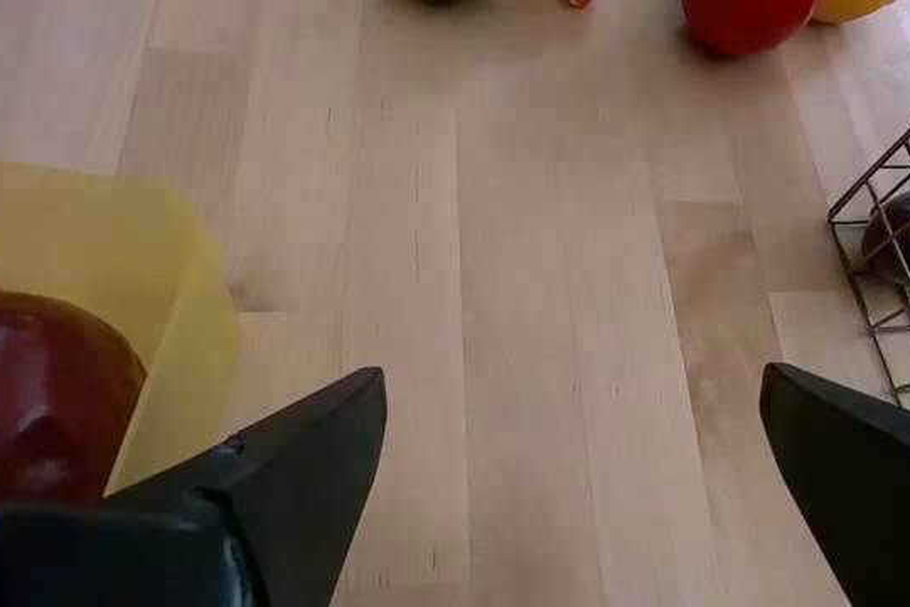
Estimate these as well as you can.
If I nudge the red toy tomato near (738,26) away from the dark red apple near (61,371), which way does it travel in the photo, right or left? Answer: right
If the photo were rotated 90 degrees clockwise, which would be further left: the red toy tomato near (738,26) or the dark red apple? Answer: the dark red apple
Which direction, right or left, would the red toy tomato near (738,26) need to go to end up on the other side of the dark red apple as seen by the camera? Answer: left
